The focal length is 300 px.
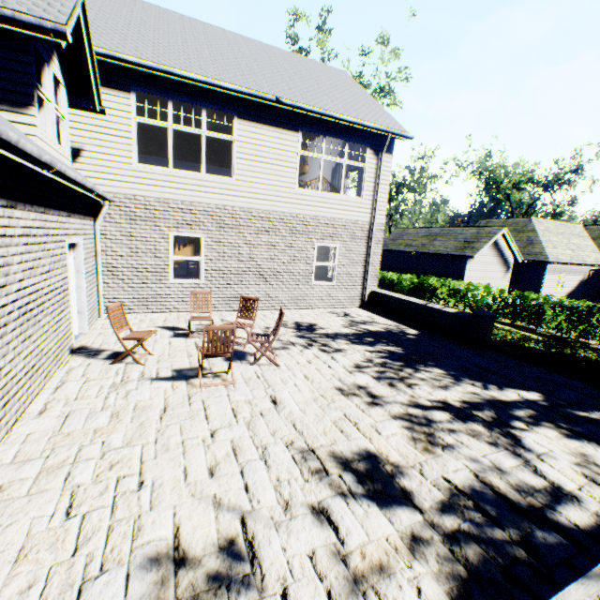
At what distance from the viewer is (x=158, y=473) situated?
126 inches

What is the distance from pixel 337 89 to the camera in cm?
1259

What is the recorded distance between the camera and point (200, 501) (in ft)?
9.57

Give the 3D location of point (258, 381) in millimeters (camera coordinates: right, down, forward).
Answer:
(-762, 1480, 5477)

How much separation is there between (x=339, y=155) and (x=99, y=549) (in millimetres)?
16126

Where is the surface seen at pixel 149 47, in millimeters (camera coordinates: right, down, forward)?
(-4365, -7330, 8703)

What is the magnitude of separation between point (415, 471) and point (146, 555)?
2.82 m

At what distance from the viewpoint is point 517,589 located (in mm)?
2346

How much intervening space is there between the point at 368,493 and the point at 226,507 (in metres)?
1.46

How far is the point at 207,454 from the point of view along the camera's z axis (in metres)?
3.55

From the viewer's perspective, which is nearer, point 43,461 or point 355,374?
point 43,461

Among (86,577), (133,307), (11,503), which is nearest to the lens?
(86,577)

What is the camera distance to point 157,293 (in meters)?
9.46

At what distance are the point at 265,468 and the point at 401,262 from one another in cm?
2702

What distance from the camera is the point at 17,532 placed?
2.50 meters

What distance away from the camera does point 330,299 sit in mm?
12047

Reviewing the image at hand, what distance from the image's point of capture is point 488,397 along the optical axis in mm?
5473

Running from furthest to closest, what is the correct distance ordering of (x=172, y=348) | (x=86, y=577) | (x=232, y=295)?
(x=232, y=295), (x=172, y=348), (x=86, y=577)

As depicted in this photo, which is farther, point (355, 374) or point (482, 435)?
point (355, 374)

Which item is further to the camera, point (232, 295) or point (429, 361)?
point (232, 295)

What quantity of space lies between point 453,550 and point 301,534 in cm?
133

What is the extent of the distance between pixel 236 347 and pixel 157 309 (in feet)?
13.2

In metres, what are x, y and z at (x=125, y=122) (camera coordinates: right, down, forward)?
(-4.82, -4.89, 8.27)
